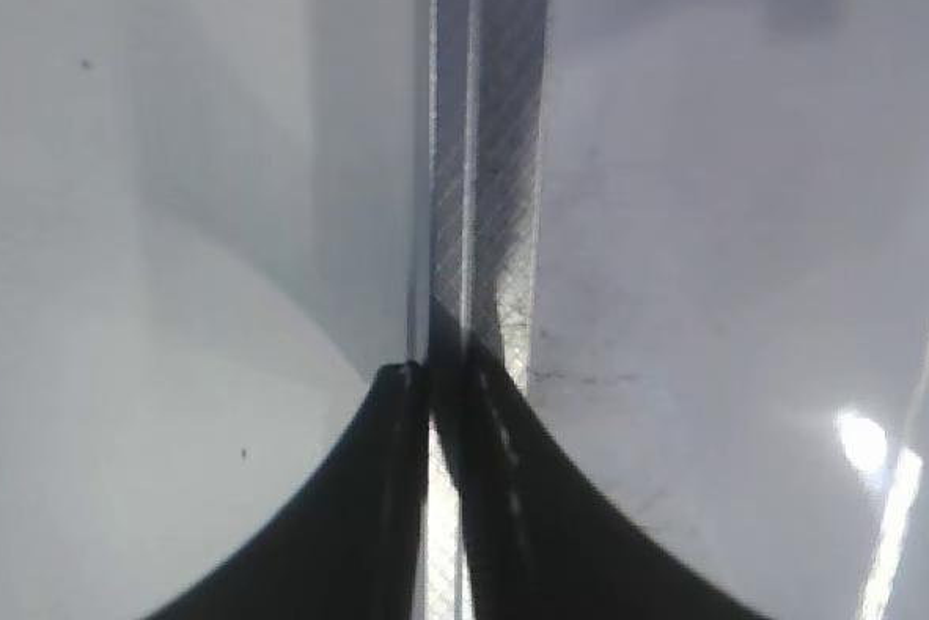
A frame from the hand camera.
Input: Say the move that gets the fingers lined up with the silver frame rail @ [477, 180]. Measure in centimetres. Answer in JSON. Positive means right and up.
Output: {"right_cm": 0.4, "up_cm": 4.0}
